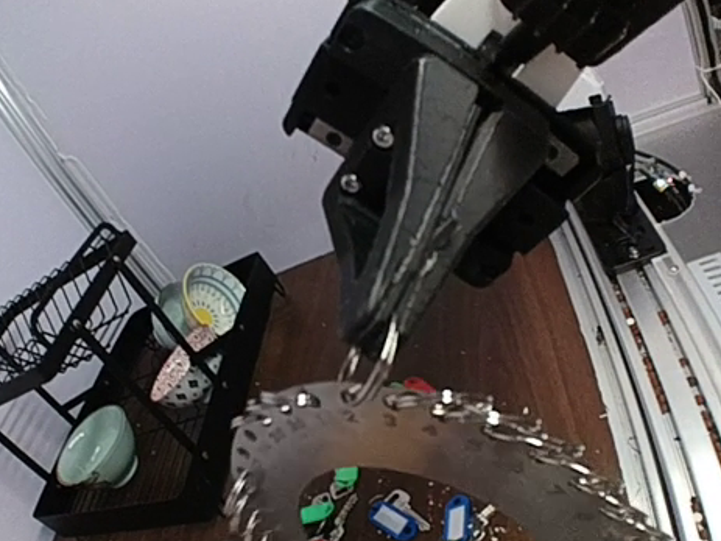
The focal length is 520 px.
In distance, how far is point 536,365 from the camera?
45.5cm

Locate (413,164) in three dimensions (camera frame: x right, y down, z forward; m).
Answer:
(0.013, -0.026, 0.126)

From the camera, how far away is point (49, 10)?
656mm

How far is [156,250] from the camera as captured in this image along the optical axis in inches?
36.34

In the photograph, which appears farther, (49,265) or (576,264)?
(49,265)

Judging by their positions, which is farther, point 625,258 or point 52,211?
point 52,211

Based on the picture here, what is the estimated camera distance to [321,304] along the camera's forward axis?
27.73 inches

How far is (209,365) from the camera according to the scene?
578 millimetres

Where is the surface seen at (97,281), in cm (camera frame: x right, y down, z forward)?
(-24.2, 0.8, 44.1)

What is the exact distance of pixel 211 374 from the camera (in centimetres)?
55.0

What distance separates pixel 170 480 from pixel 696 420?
54.2 centimetres

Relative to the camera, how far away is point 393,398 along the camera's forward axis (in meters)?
0.121

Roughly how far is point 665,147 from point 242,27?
0.597 metres

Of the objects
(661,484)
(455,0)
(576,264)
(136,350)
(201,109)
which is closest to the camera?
(455,0)

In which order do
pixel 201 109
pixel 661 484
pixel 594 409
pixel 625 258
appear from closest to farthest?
pixel 661 484 → pixel 594 409 → pixel 625 258 → pixel 201 109

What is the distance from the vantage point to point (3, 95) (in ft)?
2.383

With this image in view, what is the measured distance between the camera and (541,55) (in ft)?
0.480

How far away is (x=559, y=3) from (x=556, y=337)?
1.312 feet

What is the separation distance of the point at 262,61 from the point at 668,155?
56.6cm

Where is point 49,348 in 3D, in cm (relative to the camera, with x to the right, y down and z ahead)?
(-24.6, 5.9, 36.0)

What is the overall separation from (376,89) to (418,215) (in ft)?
0.188

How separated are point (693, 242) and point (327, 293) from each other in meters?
0.466
